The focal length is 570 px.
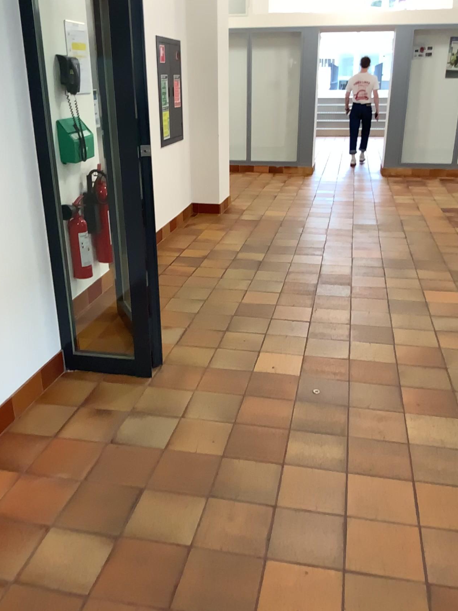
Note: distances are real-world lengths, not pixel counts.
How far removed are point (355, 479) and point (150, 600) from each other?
909mm

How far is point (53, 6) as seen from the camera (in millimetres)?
3072

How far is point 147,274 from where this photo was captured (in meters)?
3.44

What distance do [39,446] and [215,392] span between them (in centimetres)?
85

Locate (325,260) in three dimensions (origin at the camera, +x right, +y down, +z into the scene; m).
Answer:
(0.81, -0.38, 4.79)

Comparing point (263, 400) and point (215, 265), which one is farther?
point (215, 265)

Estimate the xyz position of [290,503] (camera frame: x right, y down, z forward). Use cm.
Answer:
(23, 72, 211)

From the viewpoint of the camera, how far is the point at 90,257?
12.4 ft

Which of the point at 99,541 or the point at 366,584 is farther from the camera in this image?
the point at 99,541

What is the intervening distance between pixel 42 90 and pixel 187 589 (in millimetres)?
2168

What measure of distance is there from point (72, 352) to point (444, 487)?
1.99 meters

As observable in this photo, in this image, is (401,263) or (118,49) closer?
(118,49)

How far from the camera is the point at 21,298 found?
2.62 meters

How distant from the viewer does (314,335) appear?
3453 mm

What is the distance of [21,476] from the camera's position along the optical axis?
2.26 metres

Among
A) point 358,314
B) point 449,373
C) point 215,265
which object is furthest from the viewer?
point 215,265

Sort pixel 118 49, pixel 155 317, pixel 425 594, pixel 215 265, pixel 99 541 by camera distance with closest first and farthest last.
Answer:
pixel 425 594
pixel 99 541
pixel 118 49
pixel 155 317
pixel 215 265

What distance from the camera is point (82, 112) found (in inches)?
140

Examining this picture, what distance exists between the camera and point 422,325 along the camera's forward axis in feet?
11.8

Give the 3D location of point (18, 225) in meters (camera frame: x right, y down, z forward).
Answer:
(-0.94, -0.36, 2.56)

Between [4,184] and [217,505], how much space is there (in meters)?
1.58

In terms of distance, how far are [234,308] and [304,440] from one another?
153 centimetres

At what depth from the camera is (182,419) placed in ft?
8.61
